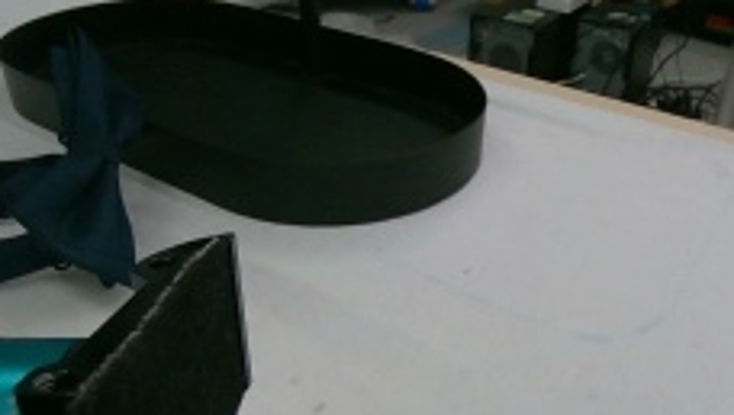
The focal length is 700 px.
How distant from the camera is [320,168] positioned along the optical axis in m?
0.290

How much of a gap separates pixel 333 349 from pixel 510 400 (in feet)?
0.204

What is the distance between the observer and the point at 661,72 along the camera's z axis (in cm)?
229.1

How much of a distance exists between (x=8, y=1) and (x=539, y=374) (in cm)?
56.2

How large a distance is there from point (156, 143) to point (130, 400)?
272mm

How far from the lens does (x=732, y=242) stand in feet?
0.946

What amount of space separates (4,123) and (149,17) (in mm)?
141

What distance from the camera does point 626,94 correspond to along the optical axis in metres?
1.754

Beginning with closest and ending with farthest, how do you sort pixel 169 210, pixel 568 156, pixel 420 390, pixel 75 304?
pixel 420 390
pixel 75 304
pixel 169 210
pixel 568 156

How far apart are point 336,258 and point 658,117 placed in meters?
0.293

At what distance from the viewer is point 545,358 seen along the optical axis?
23.0 cm

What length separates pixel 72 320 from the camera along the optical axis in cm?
25.5

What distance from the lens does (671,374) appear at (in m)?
0.221

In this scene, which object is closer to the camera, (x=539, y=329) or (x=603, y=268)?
(x=539, y=329)

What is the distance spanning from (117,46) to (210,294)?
451mm

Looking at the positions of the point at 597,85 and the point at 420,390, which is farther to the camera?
the point at 597,85

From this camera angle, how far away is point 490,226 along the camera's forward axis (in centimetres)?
30.2

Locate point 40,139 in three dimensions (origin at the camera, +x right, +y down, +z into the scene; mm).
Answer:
(-166, -34, 381)

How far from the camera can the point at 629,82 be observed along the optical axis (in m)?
1.745

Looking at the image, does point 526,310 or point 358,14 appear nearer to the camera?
point 526,310

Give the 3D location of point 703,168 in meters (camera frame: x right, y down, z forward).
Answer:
(0.174, -0.020, 0.346)

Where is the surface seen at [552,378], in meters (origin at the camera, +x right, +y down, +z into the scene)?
(0.061, 0.056, 0.223)

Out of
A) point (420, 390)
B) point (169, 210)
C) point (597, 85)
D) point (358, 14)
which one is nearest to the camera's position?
point (420, 390)
